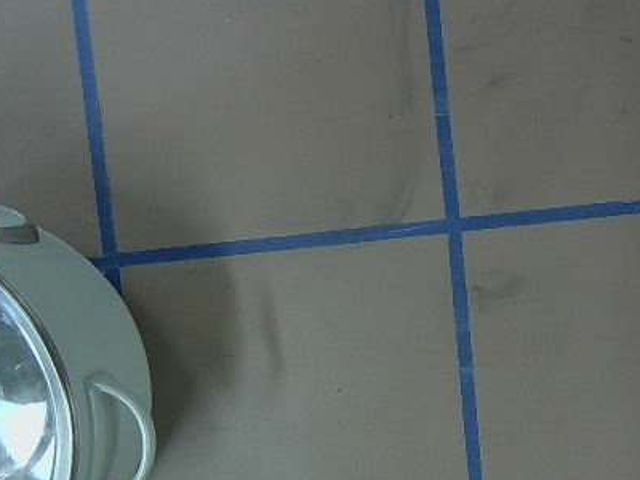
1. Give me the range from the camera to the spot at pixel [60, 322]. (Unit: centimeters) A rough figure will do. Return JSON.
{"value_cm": 42}
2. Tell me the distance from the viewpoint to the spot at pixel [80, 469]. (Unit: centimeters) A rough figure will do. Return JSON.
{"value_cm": 41}
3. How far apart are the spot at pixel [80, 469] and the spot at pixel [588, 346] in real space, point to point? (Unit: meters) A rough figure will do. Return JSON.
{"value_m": 0.34}
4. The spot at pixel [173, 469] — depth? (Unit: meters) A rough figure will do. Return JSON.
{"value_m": 0.54}
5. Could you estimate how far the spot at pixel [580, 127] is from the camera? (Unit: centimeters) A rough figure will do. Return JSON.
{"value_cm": 50}
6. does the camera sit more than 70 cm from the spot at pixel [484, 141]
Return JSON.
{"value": false}
